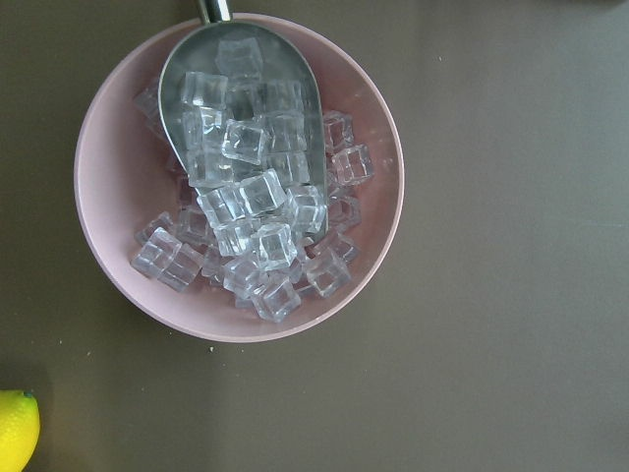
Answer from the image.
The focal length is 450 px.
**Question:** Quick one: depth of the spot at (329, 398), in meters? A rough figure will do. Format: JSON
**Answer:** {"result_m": 0.38}

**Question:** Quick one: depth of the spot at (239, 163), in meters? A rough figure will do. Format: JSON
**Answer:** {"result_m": 0.29}

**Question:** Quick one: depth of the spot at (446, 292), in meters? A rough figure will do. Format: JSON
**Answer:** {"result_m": 0.38}

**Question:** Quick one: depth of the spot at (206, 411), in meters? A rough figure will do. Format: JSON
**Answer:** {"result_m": 0.37}

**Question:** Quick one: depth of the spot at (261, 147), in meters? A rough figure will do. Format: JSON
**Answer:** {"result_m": 0.28}

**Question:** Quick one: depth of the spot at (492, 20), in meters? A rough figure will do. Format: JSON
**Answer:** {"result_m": 0.38}

